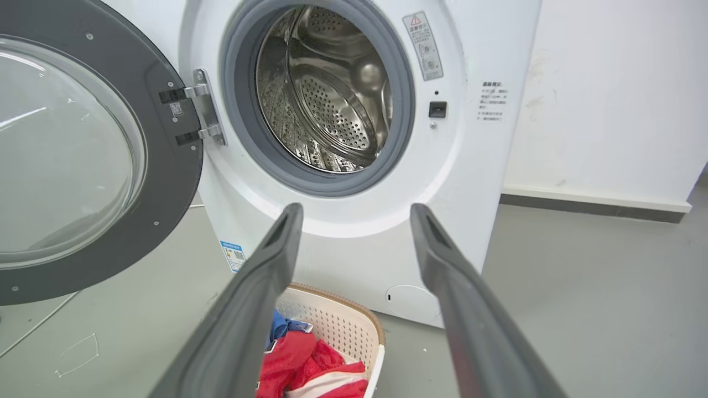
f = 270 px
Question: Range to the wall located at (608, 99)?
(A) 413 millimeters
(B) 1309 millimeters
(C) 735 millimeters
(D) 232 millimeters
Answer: C

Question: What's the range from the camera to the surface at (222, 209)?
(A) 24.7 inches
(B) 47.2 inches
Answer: A

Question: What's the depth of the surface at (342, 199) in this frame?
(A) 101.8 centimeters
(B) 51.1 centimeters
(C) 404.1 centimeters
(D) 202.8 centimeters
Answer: B

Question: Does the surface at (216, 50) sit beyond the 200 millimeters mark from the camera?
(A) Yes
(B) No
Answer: A

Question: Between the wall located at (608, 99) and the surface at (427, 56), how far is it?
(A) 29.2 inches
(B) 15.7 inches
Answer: A

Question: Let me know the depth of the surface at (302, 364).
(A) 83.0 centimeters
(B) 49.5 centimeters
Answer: B

